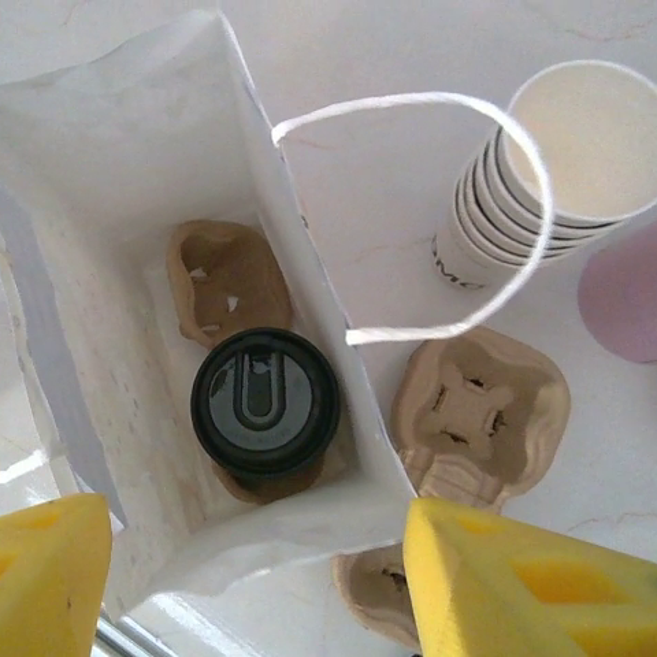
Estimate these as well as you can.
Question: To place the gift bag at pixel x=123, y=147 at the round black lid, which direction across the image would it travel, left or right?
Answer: Right

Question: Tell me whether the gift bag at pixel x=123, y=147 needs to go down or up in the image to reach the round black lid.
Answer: Down

